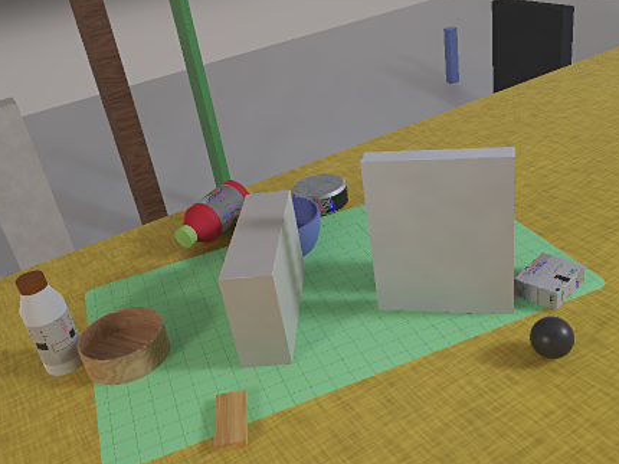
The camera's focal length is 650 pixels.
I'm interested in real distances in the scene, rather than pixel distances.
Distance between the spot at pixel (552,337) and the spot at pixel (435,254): 14.9 cm
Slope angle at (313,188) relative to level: 0°
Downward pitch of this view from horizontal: 29°
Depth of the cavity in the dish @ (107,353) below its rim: 2.8 cm
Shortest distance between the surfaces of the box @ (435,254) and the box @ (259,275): 9.7 cm
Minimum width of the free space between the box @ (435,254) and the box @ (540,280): 1.1 cm
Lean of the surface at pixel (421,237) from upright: 0°
